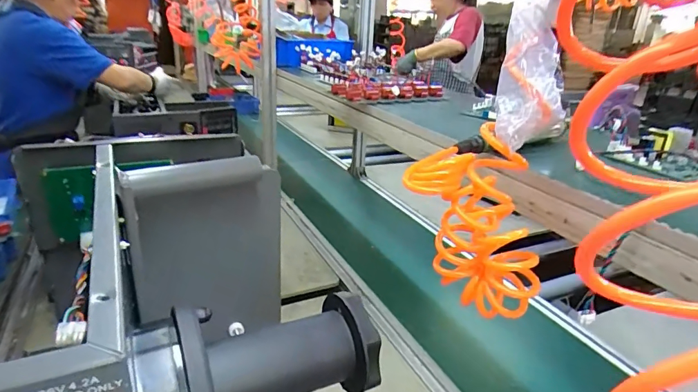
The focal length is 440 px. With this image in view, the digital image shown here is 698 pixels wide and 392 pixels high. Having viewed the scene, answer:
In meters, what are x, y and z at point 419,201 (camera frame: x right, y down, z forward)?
(0.220, 0.018, 1.349)

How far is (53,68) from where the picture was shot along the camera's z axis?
1396mm

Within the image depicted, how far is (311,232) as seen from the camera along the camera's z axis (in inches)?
47.63

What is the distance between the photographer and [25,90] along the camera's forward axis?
139.0cm

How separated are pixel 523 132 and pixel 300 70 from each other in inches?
39.88

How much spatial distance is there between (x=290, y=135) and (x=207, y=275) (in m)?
1.690

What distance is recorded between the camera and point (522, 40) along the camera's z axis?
41.1 cm

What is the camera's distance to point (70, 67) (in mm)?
1403

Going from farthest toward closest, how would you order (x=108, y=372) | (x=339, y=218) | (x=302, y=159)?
(x=302, y=159)
(x=339, y=218)
(x=108, y=372)

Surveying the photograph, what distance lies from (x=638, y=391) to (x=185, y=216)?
36.0 centimetres

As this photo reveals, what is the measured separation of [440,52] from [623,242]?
1586 millimetres

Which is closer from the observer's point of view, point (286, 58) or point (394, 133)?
point (394, 133)

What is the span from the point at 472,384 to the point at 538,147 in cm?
42.9

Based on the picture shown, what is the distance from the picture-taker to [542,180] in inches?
20.03

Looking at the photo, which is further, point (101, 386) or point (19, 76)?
point (19, 76)

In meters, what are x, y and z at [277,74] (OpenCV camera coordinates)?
(-0.219, -0.373, 1.332)

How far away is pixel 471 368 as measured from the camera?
0.777 meters

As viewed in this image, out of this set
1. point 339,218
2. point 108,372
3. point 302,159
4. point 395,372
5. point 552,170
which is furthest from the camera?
point 302,159

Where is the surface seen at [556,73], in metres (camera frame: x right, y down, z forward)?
(0.203, -0.120, 0.426)

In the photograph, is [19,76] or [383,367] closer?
[383,367]

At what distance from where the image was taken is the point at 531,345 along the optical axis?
92.3 cm

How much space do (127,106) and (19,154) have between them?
1.281m

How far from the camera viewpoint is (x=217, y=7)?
93.12 inches
